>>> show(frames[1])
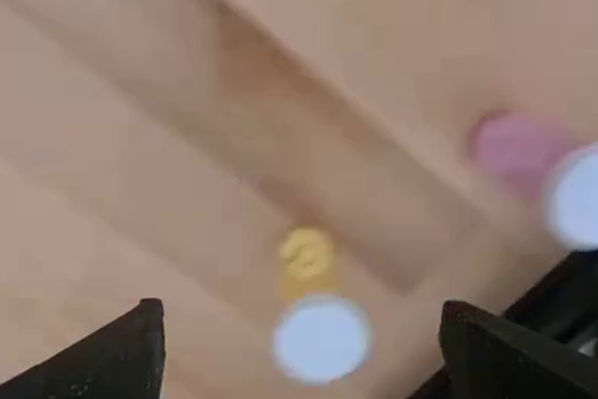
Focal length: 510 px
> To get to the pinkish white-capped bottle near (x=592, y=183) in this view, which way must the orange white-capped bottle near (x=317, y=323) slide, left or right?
right
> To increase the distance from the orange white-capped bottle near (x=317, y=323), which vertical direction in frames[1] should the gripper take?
up
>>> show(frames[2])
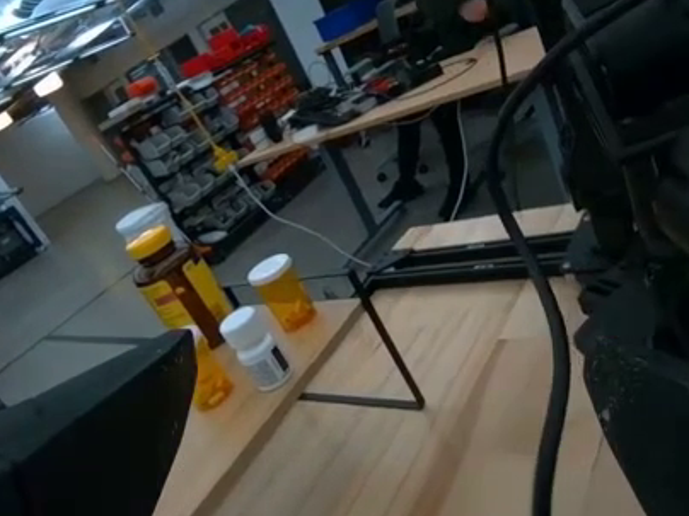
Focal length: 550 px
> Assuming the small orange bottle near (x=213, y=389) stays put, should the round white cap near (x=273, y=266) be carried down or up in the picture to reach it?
down
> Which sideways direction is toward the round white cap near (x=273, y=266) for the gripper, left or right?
left
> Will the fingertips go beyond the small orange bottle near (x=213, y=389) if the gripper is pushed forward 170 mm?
no
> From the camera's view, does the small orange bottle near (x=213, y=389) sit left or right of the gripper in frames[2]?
left
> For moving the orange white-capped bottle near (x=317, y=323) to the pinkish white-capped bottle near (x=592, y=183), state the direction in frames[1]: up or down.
up
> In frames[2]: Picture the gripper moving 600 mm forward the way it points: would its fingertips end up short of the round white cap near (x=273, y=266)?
no
